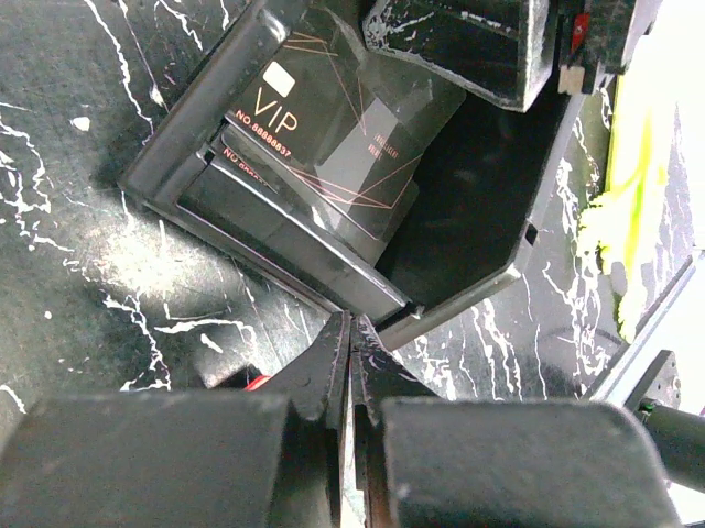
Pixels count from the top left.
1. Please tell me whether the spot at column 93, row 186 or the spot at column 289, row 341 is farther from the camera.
the spot at column 289, row 341
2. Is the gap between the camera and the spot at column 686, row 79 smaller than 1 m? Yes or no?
yes
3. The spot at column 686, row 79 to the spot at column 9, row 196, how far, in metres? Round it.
0.61 m
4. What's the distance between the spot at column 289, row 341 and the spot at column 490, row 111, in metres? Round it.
0.14 m
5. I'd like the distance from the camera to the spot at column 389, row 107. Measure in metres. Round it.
0.19 m
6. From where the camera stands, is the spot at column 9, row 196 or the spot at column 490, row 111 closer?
the spot at column 9, row 196
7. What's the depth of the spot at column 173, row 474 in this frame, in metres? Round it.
0.03 m
